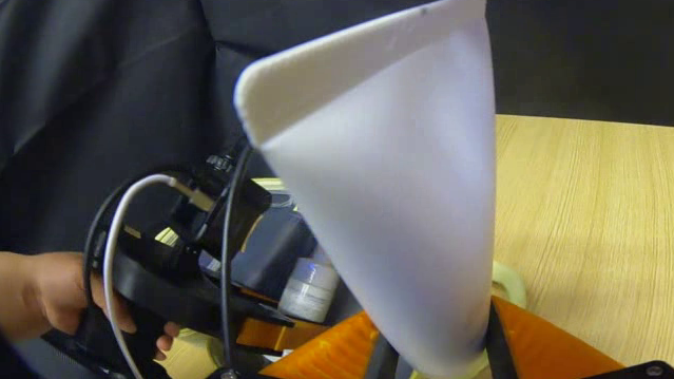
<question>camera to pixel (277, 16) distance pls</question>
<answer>0.632 meters</answer>
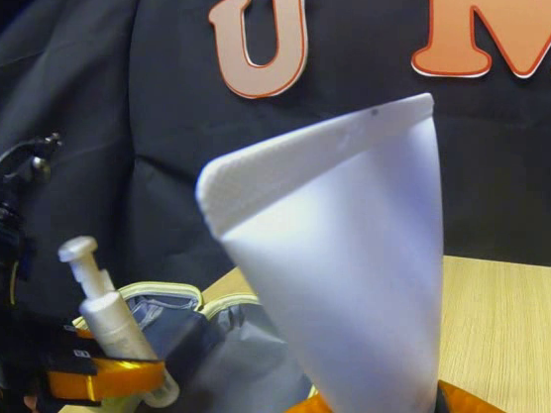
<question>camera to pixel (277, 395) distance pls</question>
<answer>0.337 meters</answer>
